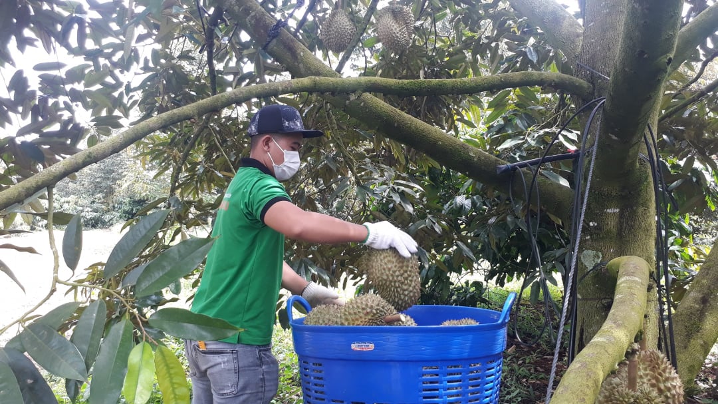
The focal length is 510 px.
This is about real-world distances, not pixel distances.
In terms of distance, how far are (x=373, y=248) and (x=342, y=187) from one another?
269 millimetres

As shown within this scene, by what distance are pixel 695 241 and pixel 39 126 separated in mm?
7048

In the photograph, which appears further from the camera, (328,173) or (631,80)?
(328,173)

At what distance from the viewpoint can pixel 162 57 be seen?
2865 mm

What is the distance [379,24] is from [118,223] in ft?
65.1

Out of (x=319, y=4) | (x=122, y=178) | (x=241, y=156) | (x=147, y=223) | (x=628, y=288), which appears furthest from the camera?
(x=122, y=178)

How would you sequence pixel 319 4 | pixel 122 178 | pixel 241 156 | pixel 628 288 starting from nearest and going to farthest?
1. pixel 628 288
2. pixel 241 156
3. pixel 319 4
4. pixel 122 178

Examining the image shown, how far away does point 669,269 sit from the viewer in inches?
105

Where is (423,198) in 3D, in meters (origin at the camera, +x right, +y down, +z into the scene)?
(0.37, -0.02, 2.90)

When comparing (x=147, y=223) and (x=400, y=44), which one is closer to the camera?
(x=147, y=223)

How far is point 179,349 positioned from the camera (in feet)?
14.9

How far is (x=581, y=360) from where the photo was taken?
0.81m

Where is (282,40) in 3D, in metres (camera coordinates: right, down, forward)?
(-0.33, -0.68, 2.16)

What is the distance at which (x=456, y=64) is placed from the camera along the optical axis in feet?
9.19

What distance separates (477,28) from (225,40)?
147 centimetres

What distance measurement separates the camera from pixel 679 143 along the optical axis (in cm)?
244

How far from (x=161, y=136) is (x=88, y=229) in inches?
726

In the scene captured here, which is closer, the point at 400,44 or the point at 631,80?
the point at 631,80

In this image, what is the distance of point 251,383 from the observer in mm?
1603

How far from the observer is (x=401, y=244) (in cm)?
163

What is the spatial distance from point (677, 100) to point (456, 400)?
2034 mm

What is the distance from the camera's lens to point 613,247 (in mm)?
1732

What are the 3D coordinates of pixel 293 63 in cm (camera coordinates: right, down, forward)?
(-28, -58, 215)
